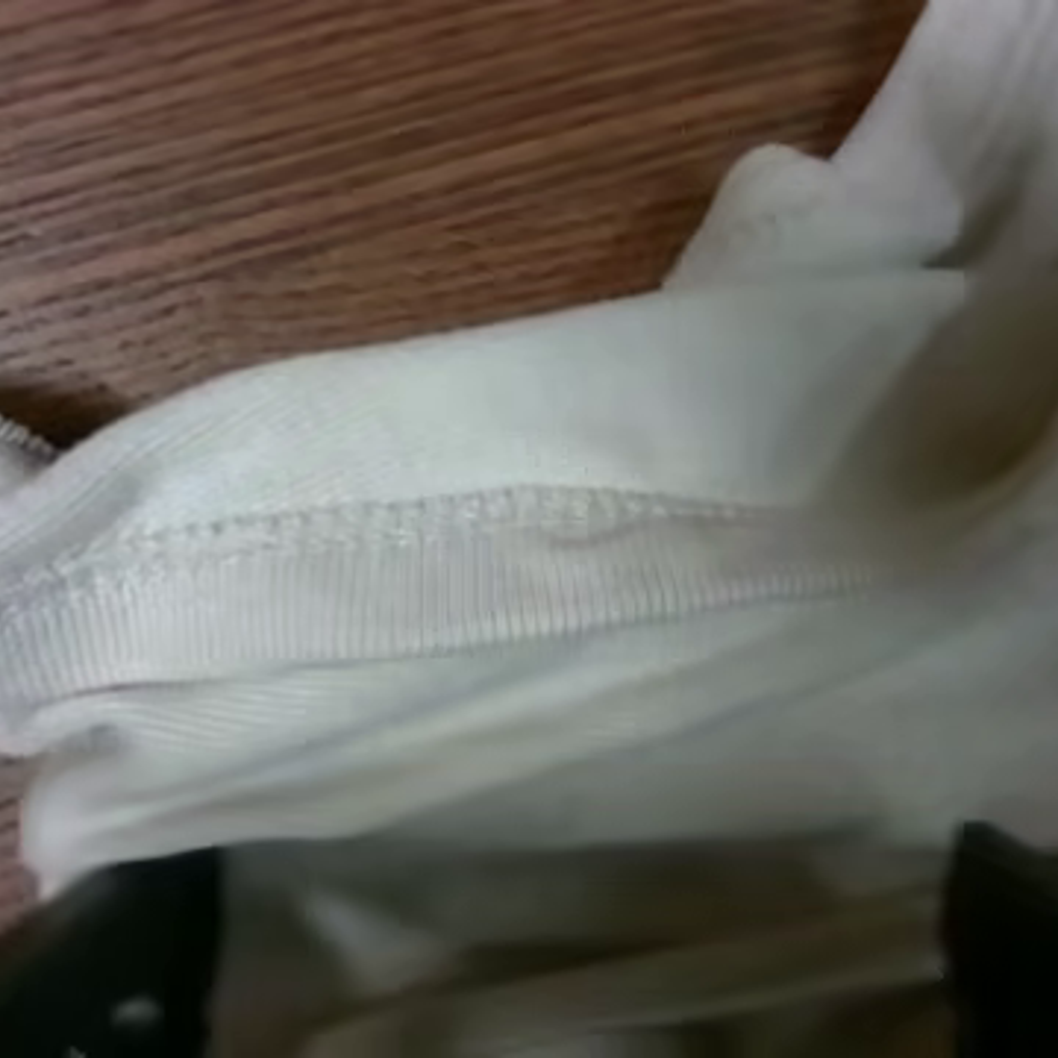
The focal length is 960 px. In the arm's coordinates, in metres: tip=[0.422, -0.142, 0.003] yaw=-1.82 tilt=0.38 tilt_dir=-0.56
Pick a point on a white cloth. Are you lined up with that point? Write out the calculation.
White cloth: pixel (877, 539)
Spot straight below the gripper: (572, 837)
Error right in the picture: about 0.032 m
Error up in the picture: about 0.033 m
Picture right, in the arm's axes = (cos(yaw), sin(yaw)) = (cos(-1.82), sin(-1.82)) = (-0.247, -0.969)
Picture up, in the arm's axes = (-sin(yaw), cos(yaw)) = (0.969, -0.247)
Move = error right * picture right + error up * picture up = 0.032 * (-0.247, -0.969) + 0.033 * (0.969, -0.247) = (0.024, -0.039) m
Target = tip + move = (0.422, -0.142) + (0.024, -0.039) = (0.446, -0.181) m
Distance to move = sqrt(0.024^2 + (-0.039)^2) = 0.046 m
Lined up (within 0.02 m)? 0.046 >= 0.02, so no
